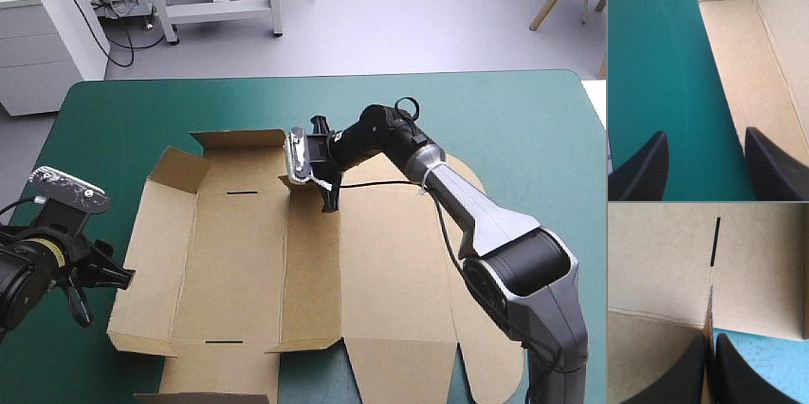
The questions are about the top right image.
The axial distance from the jaws to the teal-green cover @ (655,62) is 313 mm.
With the gripper as reference, the teal-green cover @ (655,62) sits to the left.
